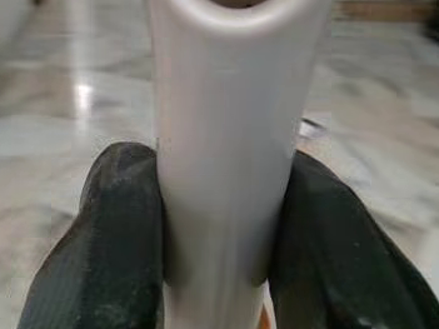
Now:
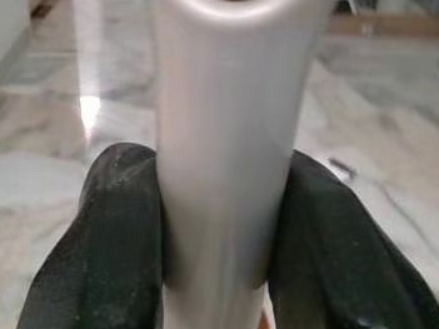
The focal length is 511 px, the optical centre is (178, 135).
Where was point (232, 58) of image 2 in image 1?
moved
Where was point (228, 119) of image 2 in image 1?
moved
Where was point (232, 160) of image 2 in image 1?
moved
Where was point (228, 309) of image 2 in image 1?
on the gripper
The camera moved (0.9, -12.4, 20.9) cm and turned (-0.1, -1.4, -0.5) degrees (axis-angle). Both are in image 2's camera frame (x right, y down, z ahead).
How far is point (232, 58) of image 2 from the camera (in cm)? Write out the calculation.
Match in image 1: it moved, so can't triangulate
Depth by eye ≈ 6.1 cm
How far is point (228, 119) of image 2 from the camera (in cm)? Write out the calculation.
Match in image 1: it moved, so can't triangulate
Depth by eye ≈ 6.6 cm
